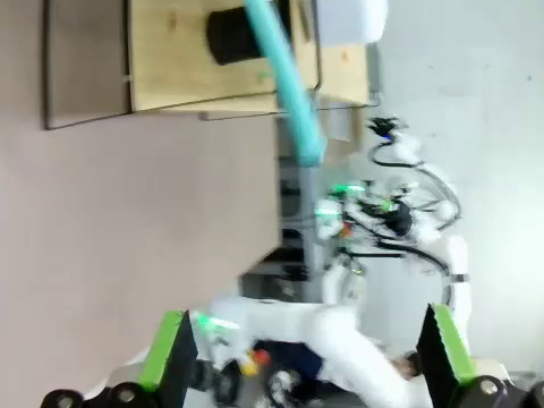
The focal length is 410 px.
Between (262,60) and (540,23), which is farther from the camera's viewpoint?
(540,23)

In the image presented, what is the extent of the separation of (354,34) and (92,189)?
420 mm

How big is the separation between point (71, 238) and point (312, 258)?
5.873ft

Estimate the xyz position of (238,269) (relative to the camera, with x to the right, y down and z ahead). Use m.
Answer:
(-0.083, 0.160, 1.003)

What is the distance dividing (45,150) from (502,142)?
3.717 m

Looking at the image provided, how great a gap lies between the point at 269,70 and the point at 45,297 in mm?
540

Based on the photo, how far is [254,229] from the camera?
1.078 m

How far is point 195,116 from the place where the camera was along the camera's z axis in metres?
0.808

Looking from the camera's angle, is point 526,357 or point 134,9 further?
point 526,357

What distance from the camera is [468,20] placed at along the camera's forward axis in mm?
3142

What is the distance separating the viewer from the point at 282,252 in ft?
8.637

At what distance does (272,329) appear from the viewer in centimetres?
107.6

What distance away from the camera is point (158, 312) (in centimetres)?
70.4

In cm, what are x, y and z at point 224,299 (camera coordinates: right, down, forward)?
(-13.5, 27.3, 114.7)

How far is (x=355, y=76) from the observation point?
23.02 inches

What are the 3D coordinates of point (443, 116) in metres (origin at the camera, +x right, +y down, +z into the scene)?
(1.567, -0.802, 3.481)

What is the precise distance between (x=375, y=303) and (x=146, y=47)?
165.85 inches

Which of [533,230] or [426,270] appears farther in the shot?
[533,230]

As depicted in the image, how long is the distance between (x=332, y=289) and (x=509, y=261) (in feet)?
7.197

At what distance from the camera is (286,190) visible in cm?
267.4

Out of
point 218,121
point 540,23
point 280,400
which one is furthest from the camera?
point 540,23

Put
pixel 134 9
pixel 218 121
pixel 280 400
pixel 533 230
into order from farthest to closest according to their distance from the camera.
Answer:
pixel 533 230 → pixel 280 400 → pixel 218 121 → pixel 134 9

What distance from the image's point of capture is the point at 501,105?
3222mm
